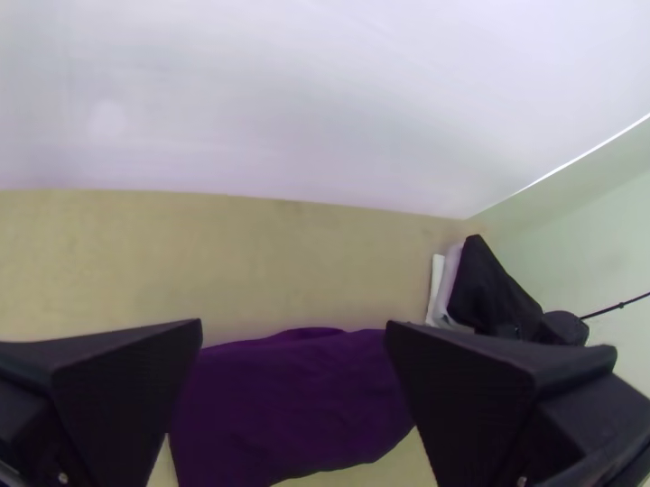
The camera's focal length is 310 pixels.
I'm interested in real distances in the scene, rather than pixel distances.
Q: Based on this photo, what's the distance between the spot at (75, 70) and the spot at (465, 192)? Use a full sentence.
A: Going straight from the spot at (75, 70) to the spot at (465, 192) covers 98.1 cm.
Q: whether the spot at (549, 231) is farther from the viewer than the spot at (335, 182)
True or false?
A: True.
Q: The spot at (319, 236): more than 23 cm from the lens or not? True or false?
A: True.
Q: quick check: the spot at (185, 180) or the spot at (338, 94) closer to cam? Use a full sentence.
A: Depth-wise, of the spot at (185, 180) and the spot at (338, 94), the nearer is the spot at (338, 94).
